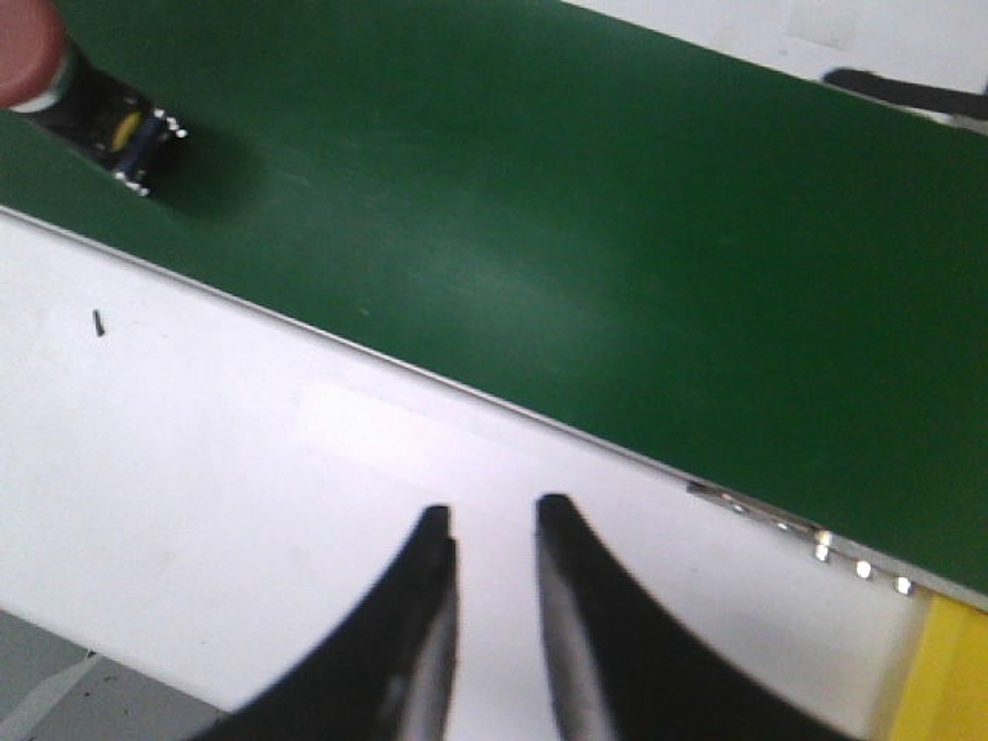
If I poke the left side of the green conveyor belt at x=707, y=258, as seen in the image, does it move closer to the red button at x=33, y=31?

no

Suppose a robot drags the green conveyor belt at x=707, y=258 a little to the left. Relative to the image, is that away from the centre or toward the centre?

toward the centre

